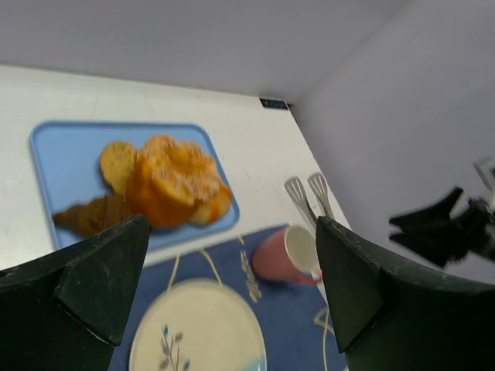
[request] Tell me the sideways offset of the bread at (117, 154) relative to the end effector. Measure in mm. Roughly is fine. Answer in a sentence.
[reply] Measured left/right from the fingertips, the bread at (117, 154) sits 184 mm left.
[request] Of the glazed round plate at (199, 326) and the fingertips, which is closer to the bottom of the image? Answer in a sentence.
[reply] The glazed round plate at (199, 326) is closer to the bottom edge than the fingertips.
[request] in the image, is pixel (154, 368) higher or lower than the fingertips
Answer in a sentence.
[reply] In the image, pixel (154, 368) appears lower than the fingertips.
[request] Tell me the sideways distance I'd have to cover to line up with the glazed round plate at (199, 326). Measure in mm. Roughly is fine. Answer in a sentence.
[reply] Measured left/right from the fingertips, the glazed round plate at (199, 326) sits 55 mm left.
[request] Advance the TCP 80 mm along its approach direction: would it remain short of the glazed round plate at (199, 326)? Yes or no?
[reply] no
